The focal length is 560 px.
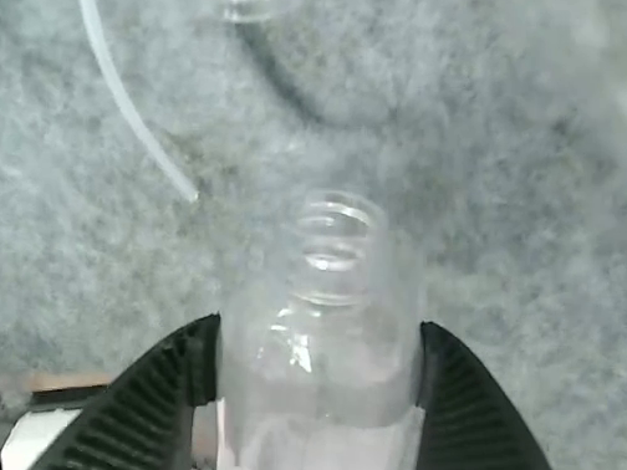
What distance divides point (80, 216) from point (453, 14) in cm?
11.0

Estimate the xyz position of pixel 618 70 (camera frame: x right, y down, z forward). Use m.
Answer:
(0.065, -0.035, 0.124)

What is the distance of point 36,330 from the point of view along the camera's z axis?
188 millimetres

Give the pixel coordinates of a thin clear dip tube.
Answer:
[131,112]

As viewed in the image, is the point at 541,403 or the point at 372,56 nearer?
the point at 372,56

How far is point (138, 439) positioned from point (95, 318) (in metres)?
0.099

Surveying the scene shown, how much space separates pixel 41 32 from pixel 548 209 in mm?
129

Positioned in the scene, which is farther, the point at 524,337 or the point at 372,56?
the point at 524,337

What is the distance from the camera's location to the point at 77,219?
0.158 meters

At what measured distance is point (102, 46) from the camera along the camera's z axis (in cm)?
12.8

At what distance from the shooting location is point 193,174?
146 mm

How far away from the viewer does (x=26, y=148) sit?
0.478 feet

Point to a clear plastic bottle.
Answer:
(335, 241)

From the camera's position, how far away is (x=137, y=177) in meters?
0.148

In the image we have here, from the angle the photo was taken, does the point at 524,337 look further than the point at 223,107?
Yes

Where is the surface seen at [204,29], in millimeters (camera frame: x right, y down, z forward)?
(-24, -45, 124)

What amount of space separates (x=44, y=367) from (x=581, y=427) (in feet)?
0.618

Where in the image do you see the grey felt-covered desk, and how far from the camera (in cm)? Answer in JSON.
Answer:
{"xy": [535, 98], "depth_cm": 12.9}

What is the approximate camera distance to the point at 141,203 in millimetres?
153

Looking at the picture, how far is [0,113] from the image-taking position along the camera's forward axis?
0.461ft
